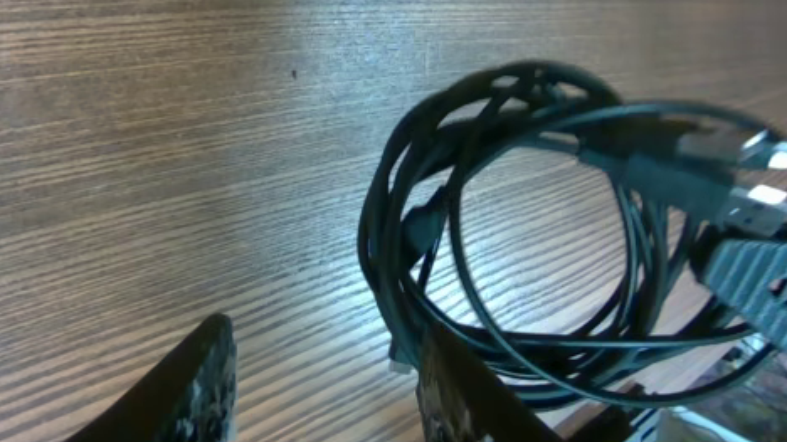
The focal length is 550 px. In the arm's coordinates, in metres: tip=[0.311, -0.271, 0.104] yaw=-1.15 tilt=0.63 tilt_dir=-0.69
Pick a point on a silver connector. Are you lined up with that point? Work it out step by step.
Silver connector: at (757, 210)
Where the gripper would land if lowered straight down: (147, 193)
Error right in the picture ≈ 0.119 m
Error up in the picture ≈ 0.011 m (measured parallel to the ground, though from here the point appears below the landing spot)
Picture right, in the arm's axes = (cos(yaw), sin(yaw)) = (cos(-1.15), sin(-1.15)) = (0.408, -0.913)
Picture up, in the arm's axes = (-sin(yaw), cos(yaw)) = (0.913, 0.408)
Move = error right · picture right + error up · picture up = 0.119 · (0.408, -0.913) + 0.011 · (0.913, 0.408) = (0.059, -0.104) m
Target = tip + move = (0.311, -0.271) + (0.059, -0.104) = (0.370, -0.375) m
Length of the move = √(0.059² + (-0.104)²) = 0.120 m
Lined up (within 0.02 m)? 0.120 ≥ 0.02, so no
